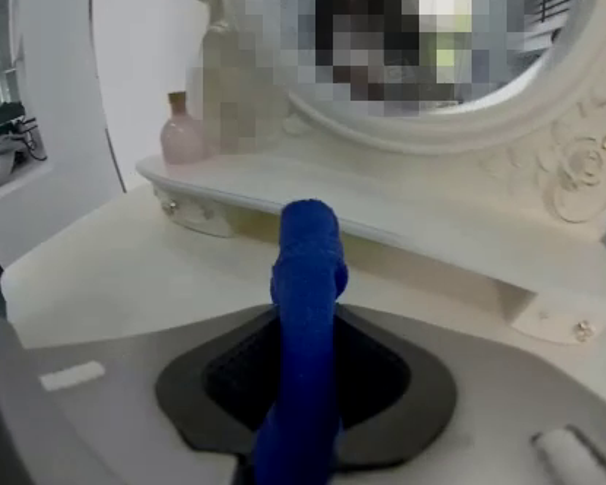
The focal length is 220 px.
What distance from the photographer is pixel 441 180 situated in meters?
0.24

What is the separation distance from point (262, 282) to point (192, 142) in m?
0.23

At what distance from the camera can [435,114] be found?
19.7cm

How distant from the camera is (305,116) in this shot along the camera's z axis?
259mm

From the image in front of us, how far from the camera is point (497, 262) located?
0.562 feet

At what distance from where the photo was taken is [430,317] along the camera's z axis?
0.24m

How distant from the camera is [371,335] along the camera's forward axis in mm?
79

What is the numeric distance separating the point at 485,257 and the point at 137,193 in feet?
1.90

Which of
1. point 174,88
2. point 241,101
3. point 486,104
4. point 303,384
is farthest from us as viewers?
point 174,88

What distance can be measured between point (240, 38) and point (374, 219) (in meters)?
0.30

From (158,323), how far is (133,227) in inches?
7.88

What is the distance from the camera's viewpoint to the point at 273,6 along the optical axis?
182mm

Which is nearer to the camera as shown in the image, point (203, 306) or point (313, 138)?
point (203, 306)

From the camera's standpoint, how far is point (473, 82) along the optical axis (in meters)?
0.18

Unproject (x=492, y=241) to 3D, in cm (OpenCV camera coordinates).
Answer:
(20.1, 0.8, 19.3)

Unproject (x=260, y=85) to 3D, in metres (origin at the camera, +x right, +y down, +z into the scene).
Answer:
(-0.061, -0.213, 0.251)

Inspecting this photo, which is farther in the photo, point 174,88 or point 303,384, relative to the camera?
point 174,88

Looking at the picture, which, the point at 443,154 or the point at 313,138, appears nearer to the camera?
the point at 443,154

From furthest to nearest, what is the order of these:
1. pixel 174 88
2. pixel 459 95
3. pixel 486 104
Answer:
pixel 174 88
pixel 459 95
pixel 486 104

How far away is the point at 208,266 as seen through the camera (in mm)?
282

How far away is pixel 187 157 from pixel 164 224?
12.1cm

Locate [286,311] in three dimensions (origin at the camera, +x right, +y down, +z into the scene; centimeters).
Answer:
(-0.7, 2.8, 9.1)

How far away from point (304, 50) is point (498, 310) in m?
0.42
